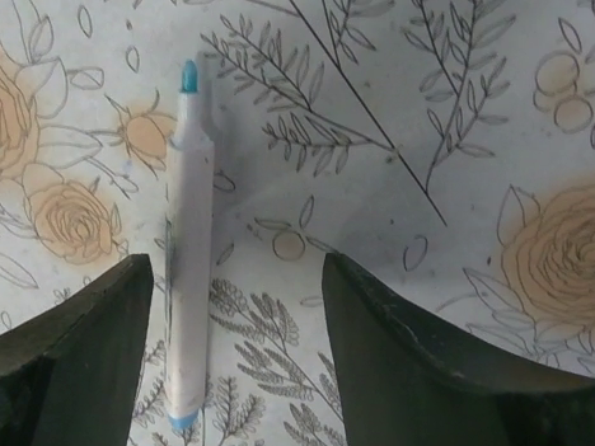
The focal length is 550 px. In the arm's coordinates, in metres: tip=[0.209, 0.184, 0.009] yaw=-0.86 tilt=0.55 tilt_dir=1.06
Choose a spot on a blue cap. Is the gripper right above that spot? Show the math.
Blue cap: pixel (191, 64)
Where the gripper would land: (242, 251)
Error right in the picture ≈ -0.012 m
Error up in the picture ≈ 0.052 m
Picture right, in the arm's axes = (cos(yaw), sin(yaw)) = (cos(-0.86), sin(-0.86)) = (0.652, -0.758)
Picture up, in the arm's axes = (-sin(yaw), cos(yaw)) = (0.758, 0.652)
Move = error right × picture right + error up × picture up = -0.012 × (0.652, -0.758) + 0.052 × (0.758, 0.652) = (0.032, 0.043) m
Goal = tip + move = (0.209, 0.184) + (0.032, 0.043) = (0.241, 0.227) m
Length of the move = √(0.032² + 0.043²) = 0.054 m
Lined up (within 0.02 m)? 0.054 ≥ 0.02, so no
